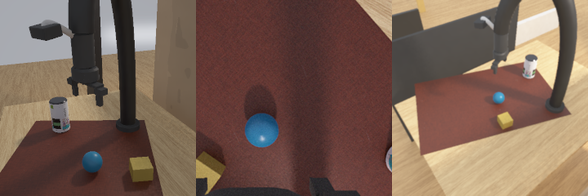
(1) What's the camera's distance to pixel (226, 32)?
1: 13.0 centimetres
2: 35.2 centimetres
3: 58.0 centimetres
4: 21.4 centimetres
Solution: 2: 35.2 centimetres
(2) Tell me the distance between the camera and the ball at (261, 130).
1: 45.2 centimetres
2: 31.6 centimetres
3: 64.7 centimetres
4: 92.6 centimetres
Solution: 2: 31.6 centimetres
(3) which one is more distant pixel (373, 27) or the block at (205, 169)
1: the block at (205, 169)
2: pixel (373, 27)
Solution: 2: pixel (373, 27)
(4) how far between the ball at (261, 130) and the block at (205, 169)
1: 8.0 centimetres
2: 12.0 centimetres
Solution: 2: 12.0 centimetres
